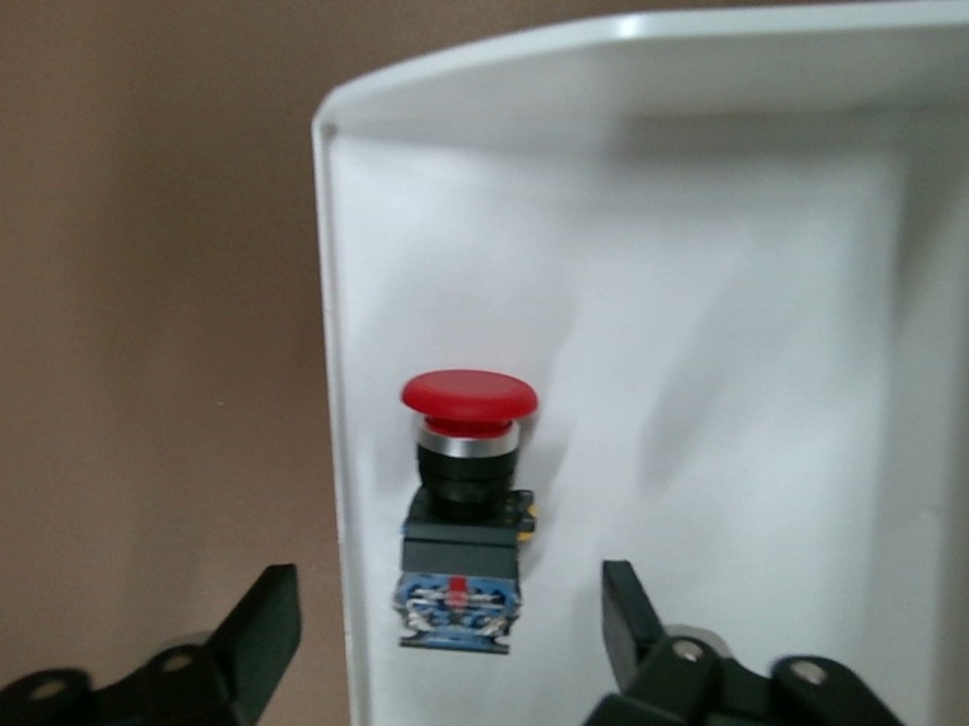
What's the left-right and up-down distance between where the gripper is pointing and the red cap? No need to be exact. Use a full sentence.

You point straight at the red cap after moving 0.01 m right and 0.05 m up.

